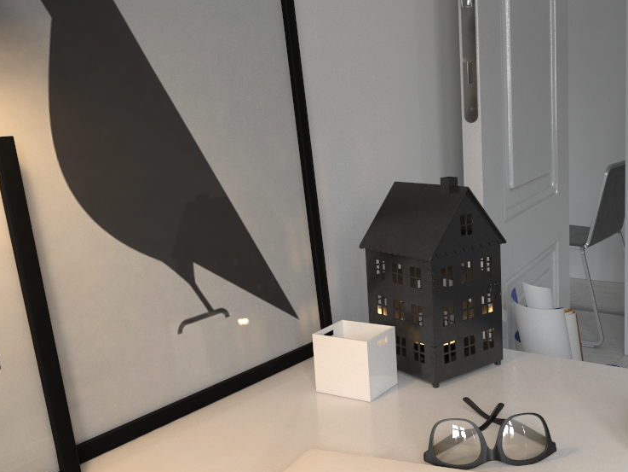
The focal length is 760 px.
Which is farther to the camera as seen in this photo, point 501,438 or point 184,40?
point 184,40

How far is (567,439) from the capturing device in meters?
0.75

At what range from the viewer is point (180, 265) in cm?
89

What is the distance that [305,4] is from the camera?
1.14 metres

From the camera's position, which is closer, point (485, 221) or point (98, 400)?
point (98, 400)

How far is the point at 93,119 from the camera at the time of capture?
80cm

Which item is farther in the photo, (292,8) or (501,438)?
(292,8)

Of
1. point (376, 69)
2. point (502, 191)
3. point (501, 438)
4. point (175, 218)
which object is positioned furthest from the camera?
point (502, 191)

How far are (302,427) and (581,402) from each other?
1.03 feet

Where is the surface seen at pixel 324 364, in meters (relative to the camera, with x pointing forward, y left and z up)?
(0.91, -0.01, -0.15)

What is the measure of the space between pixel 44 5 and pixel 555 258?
1334mm

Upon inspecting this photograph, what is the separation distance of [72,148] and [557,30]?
1.28 meters

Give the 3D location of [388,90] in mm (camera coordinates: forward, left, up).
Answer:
(1322, -130, 254)

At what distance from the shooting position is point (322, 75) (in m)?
1.18

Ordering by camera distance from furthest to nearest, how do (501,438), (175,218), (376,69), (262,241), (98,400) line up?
(376,69) > (262,241) > (175,218) > (98,400) > (501,438)

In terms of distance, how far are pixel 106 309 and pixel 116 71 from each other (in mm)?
255

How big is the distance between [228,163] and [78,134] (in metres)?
0.21

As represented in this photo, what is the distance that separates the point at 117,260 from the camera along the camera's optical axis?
82 centimetres

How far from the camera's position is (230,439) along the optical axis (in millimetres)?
810

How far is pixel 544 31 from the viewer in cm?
160

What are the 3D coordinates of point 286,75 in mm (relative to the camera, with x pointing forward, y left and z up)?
(1032, 37, 218)

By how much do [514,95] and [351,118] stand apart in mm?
371

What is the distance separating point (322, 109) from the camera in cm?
119
